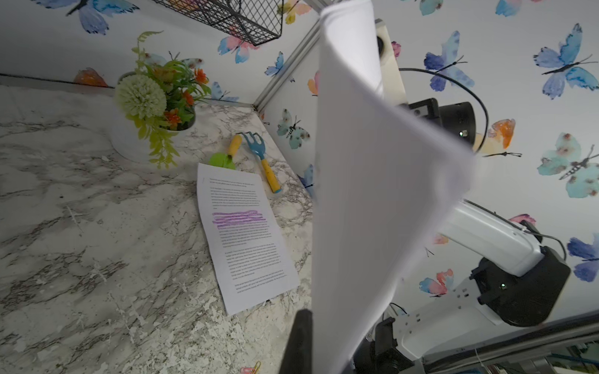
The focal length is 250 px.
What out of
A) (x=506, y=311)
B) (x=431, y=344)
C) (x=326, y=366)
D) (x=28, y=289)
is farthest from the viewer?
(x=431, y=344)

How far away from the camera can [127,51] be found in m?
0.519

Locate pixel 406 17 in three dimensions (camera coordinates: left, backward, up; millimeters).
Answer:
(-311, -702, 462)

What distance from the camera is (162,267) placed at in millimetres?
425

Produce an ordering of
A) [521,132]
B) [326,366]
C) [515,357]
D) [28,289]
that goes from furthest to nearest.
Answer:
[515,357]
[521,132]
[28,289]
[326,366]

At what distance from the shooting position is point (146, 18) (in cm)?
49.1

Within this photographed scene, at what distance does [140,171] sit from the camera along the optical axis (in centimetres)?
48.6

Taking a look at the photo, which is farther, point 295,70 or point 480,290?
point 295,70

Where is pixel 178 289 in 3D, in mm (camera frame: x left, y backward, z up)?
(200, -425, -158)

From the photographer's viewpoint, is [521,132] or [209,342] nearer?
[209,342]

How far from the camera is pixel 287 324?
1.758 feet

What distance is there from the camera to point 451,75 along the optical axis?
0.672 meters

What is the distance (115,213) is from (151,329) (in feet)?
0.593

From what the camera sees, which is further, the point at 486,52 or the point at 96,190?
the point at 486,52

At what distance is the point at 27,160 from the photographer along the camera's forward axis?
0.375m

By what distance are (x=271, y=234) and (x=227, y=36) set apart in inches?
19.47

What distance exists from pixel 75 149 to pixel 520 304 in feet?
2.341

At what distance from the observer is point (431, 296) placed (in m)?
0.790

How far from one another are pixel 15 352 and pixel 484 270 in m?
0.613

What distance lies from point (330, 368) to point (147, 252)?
0.441 metres

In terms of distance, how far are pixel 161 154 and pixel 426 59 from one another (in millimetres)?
717

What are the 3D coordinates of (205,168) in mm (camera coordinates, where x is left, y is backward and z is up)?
(207, -557, 38)

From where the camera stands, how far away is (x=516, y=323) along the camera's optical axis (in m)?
0.349
